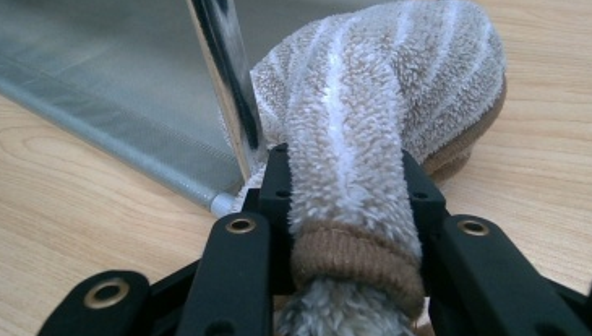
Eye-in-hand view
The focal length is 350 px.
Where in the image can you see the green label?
Not in this picture
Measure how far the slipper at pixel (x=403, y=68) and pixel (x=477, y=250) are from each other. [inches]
2.4 inches
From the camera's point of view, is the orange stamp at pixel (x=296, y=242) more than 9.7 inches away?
Orange stamp not found
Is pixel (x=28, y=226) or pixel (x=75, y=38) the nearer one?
Pixel (x=28, y=226)
